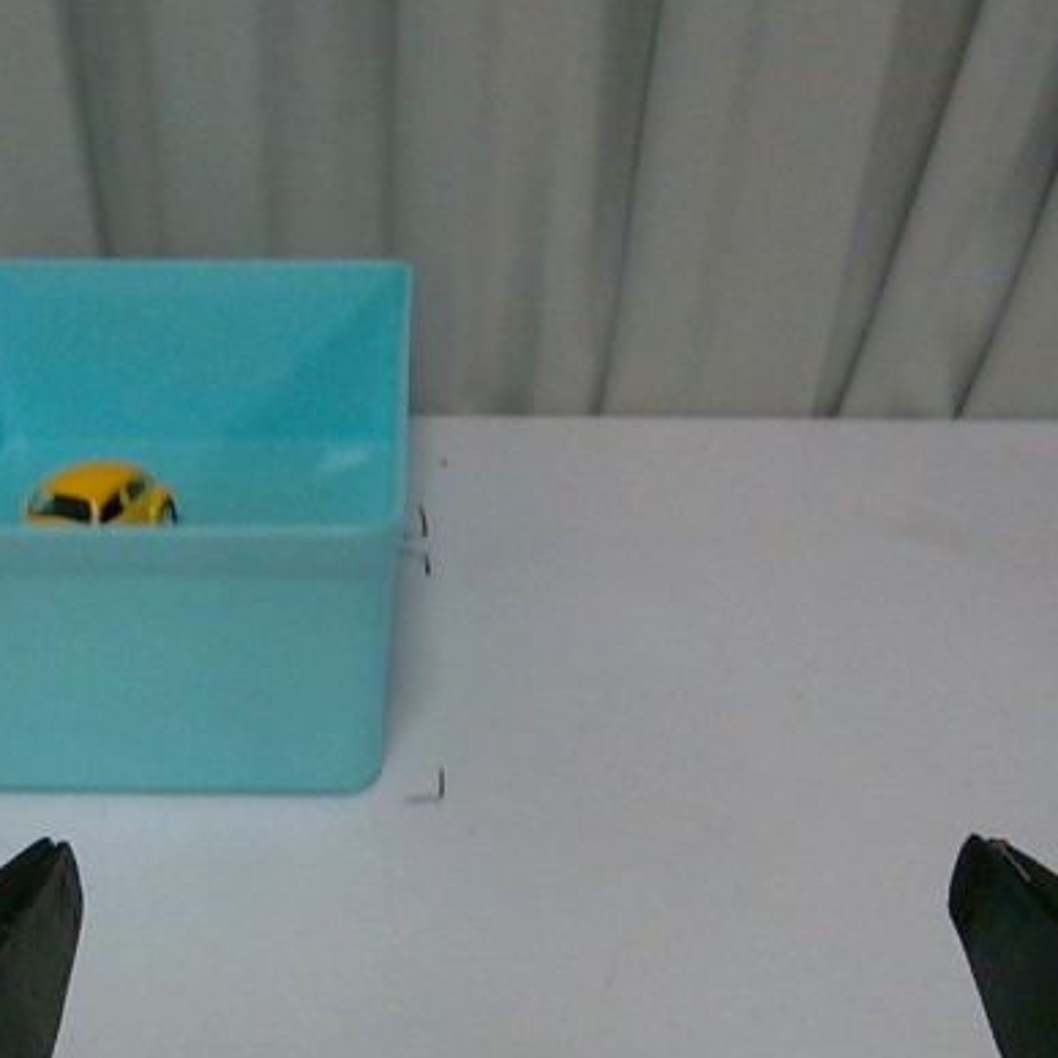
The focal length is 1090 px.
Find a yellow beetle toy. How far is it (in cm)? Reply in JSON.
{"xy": [102, 494], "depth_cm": 49.7}
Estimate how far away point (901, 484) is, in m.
0.613
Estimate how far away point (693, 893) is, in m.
0.339
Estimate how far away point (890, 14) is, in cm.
52.2
